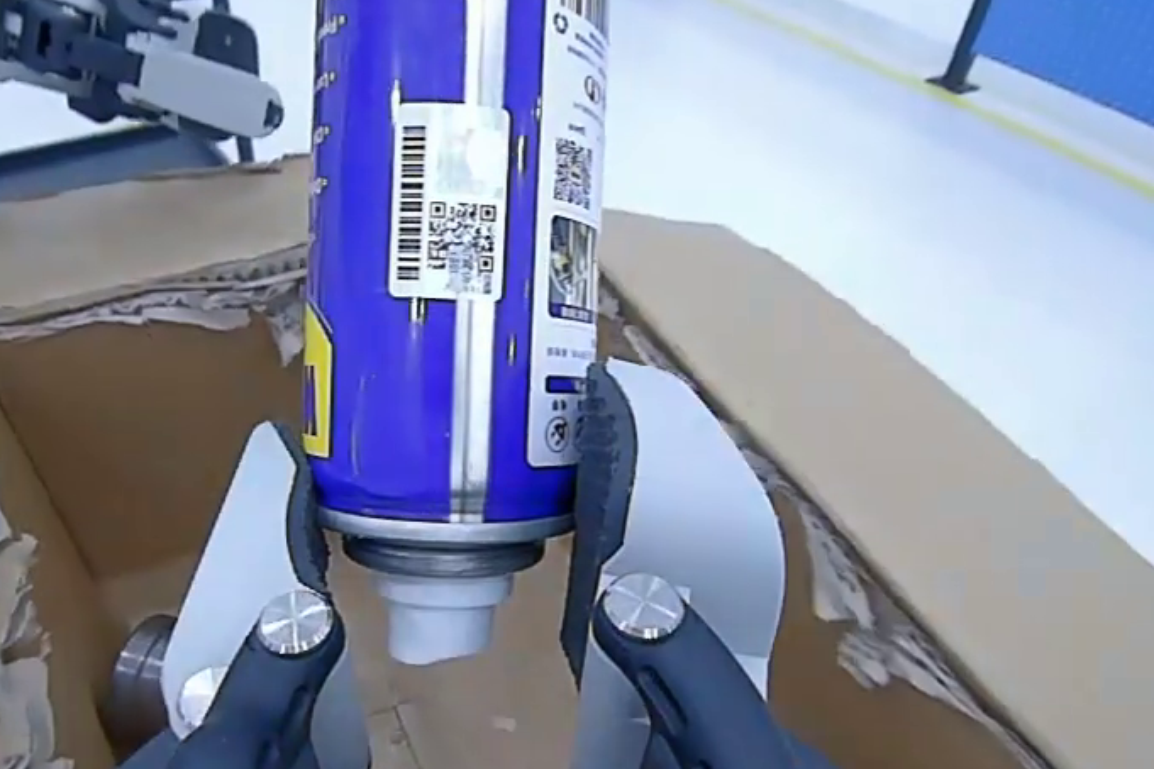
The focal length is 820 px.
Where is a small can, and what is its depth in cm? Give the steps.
Position in the image: (460, 44)
Edges: (312, 200), (600, 210)
Size in pixels = sqrt((600 - 312)^2 + (210 - 200)^2) = 288 px
Actual size: about 4.0 cm
Depth = focal length * actual size / size in pixels = 820 * 4.0 / 288 = 11.4 cm
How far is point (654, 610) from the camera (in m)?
0.09
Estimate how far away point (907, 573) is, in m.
0.23
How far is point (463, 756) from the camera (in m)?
0.34
